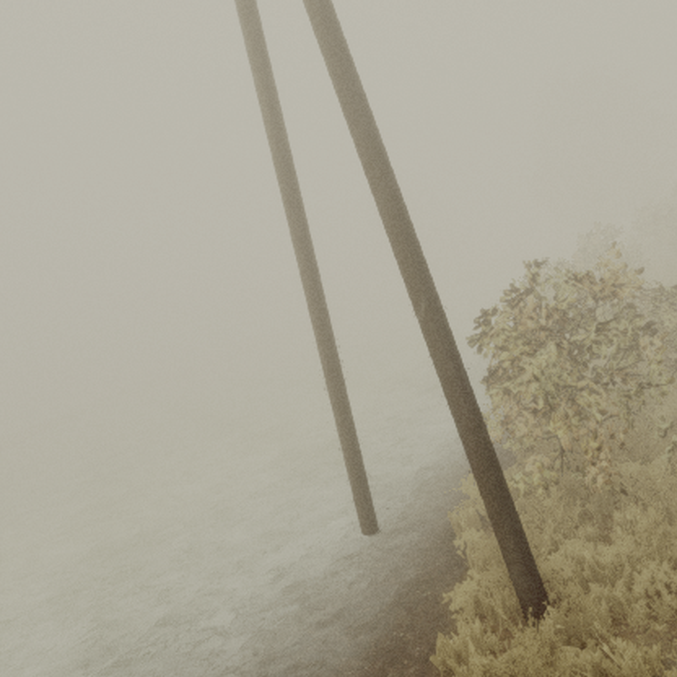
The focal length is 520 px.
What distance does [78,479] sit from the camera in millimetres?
25116

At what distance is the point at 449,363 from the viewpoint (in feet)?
15.6

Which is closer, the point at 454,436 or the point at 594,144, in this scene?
the point at 454,436

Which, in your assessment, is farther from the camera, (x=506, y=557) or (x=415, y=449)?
(x=415, y=449)

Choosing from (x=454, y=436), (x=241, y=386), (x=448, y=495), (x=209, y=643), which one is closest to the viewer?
(x=209, y=643)

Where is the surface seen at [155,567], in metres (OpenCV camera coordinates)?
(-3.57, 4.58, 10.84)

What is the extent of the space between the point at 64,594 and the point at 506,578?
9868mm

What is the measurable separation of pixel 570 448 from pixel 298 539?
5100mm

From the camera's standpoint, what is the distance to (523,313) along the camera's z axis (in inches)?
290

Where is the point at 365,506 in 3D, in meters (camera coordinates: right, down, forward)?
(0.46, 2.63, 8.07)

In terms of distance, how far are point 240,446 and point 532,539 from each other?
14.9 meters

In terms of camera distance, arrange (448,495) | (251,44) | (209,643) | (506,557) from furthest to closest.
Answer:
(448,495) > (209,643) > (251,44) > (506,557)

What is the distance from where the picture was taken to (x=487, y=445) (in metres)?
4.78

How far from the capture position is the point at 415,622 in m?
5.78

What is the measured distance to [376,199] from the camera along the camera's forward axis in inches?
189

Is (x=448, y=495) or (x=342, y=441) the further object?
(x=448, y=495)

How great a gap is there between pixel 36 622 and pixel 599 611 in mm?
10293

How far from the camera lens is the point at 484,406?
1276cm

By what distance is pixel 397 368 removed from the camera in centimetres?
2304

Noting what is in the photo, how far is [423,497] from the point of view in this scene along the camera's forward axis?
29.4ft
